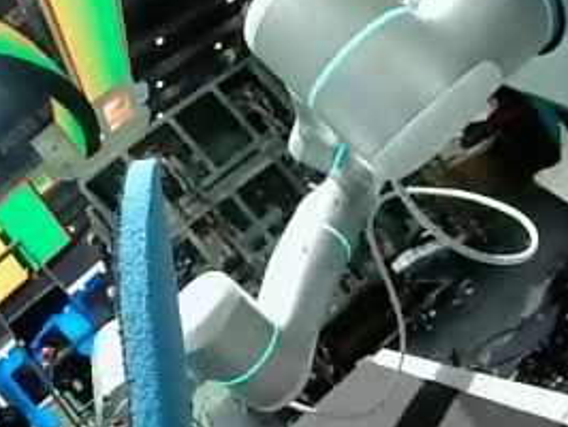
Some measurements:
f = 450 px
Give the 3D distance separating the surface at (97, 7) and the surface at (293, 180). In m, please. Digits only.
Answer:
4.06
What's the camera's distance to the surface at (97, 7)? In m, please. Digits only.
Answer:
4.87
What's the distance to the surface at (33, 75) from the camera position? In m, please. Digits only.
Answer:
4.83
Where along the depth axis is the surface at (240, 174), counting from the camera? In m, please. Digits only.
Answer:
2.39
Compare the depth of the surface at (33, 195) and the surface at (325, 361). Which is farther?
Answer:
surface at (33, 195)
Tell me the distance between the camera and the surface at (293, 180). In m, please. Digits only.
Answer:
2.52
